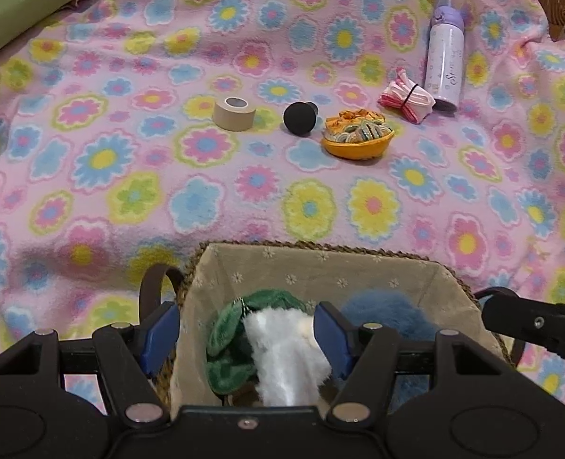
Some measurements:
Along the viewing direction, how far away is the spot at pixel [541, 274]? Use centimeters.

about 30.6 cm

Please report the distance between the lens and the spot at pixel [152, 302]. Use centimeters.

about 18.1 cm

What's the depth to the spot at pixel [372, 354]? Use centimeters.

about 8.7 cm

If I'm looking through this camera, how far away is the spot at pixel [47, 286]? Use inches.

about 10.5 in

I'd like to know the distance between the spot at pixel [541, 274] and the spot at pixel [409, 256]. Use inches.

about 6.7 in

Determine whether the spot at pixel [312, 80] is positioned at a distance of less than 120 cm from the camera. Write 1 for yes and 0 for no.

1

